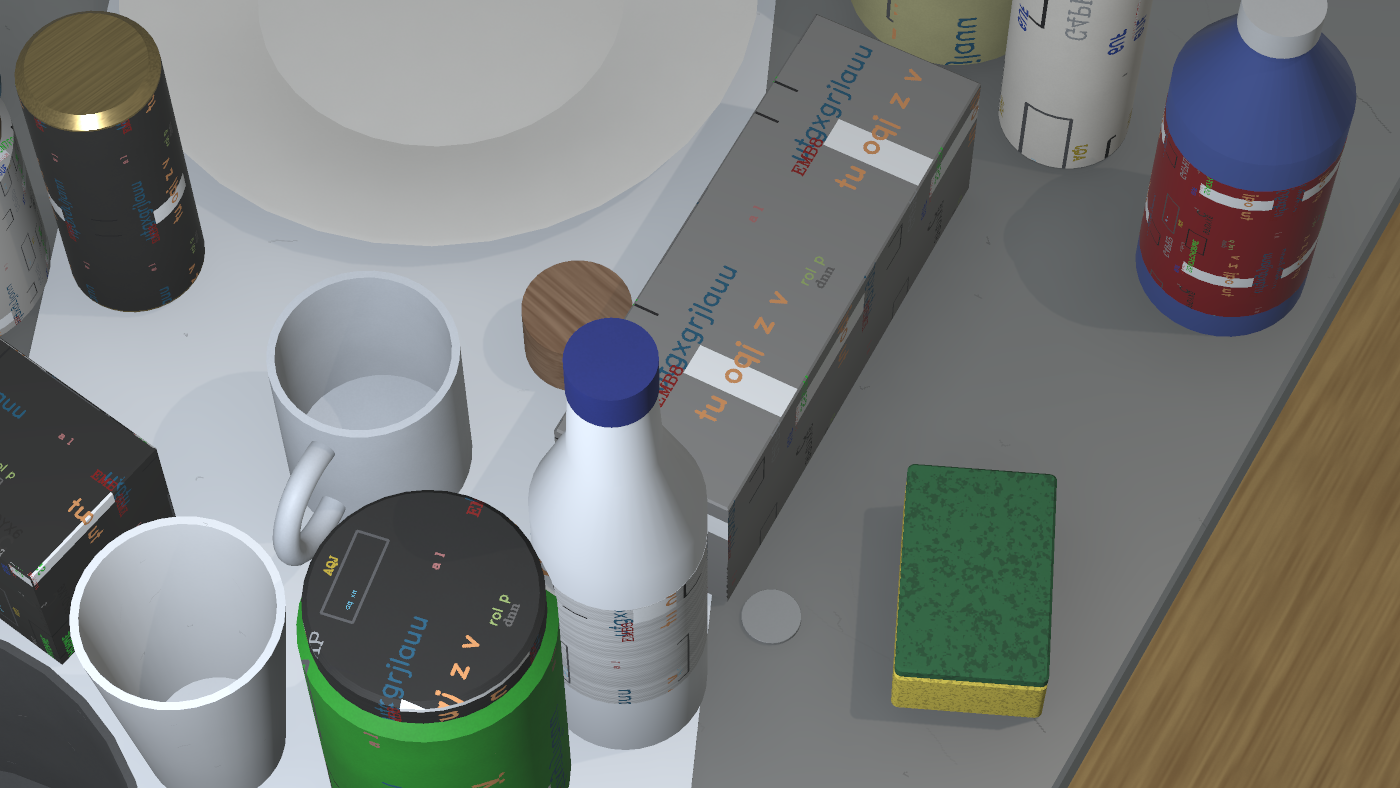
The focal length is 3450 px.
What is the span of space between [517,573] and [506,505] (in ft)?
0.586

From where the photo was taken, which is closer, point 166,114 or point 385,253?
point 166,114

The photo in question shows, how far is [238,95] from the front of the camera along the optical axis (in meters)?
1.389

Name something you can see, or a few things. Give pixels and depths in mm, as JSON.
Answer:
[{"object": "cup", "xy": [186, 644], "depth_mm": 1246}, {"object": "sponge", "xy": [975, 591], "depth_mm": 1253}]

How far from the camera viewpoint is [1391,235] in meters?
2.207

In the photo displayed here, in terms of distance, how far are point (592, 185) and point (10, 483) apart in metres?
0.267

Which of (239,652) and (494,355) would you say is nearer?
(239,652)

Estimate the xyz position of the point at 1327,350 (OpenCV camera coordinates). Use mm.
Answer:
(394, -27, 2165)

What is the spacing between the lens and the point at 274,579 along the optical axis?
3.855 ft

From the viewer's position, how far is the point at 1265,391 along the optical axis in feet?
4.374

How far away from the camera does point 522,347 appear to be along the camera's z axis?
1342 millimetres

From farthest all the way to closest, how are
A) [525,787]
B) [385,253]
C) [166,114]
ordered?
1. [385,253]
2. [166,114]
3. [525,787]

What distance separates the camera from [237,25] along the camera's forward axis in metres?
1.410

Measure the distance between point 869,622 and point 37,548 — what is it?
30.6cm

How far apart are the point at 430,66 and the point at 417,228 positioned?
3.40 inches

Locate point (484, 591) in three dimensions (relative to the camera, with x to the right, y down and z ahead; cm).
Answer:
(-7.0, 6.5, 112.7)

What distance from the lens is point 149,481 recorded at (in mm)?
1250

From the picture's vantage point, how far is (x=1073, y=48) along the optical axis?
4.292ft
